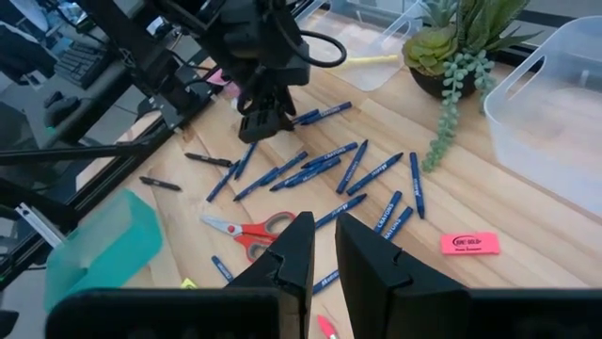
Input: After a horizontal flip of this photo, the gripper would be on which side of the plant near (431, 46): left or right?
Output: right
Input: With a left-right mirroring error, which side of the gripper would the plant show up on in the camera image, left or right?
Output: left
